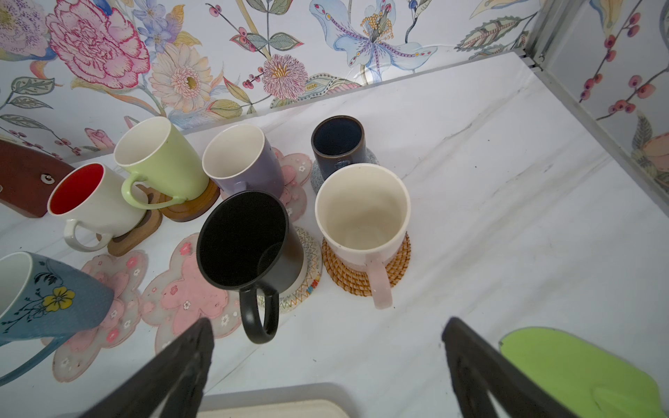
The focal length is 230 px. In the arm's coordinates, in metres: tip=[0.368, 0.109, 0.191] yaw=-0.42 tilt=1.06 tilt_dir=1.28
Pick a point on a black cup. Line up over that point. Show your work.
Black cup: at (249, 242)
Where the gripper would land: (360, 349)
Error right in the image ≈ -0.120 m
Error up in the image ≈ 0.101 m
Image right, in the arm's axes = (cos(yaw), sin(yaw)) = (cos(-0.42), sin(-0.42)) = (0.913, -0.408)
Image up, in the arm's axes = (-sin(yaw), cos(yaw)) = (0.408, 0.913)
Move = error right × image right + error up × image up = -0.120 × (0.913, -0.408) + 0.101 × (0.408, 0.913) = (-0.068, 0.141) m
New position = tip + move = (0.368, 0.109) + (-0.068, 0.141) = (0.300, 0.250) m
Distance to move = √((-0.068)² + 0.141²) = 0.157 m
Lined up already (within 0.02 m)? 0.157 ≥ 0.02, so no
